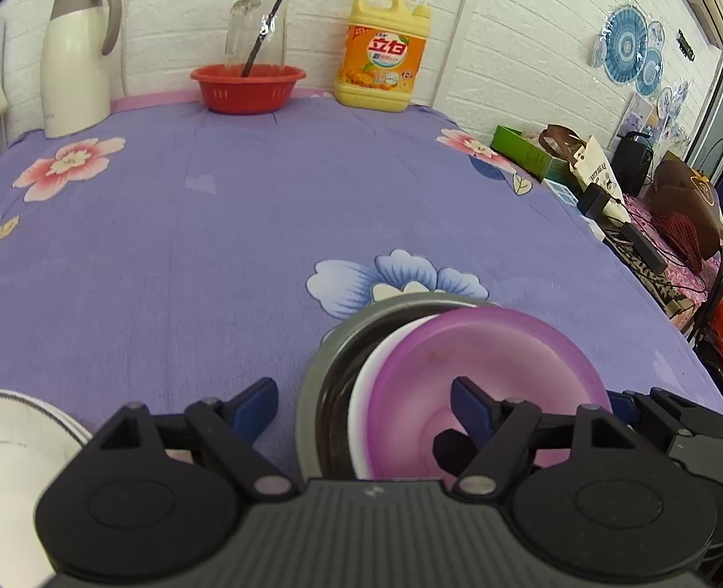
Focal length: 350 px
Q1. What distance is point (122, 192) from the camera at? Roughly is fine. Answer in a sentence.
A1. That's 0.26 m.

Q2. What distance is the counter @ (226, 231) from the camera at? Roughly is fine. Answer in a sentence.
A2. That's 0.25 m.

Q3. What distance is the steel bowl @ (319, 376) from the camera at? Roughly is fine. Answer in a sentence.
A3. That's 0.14 m.

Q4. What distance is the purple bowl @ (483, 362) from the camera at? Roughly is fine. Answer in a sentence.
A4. That's 0.15 m.

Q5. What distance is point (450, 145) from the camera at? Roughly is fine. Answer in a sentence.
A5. That's 0.50 m.

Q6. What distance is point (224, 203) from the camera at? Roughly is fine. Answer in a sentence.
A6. That's 0.27 m.

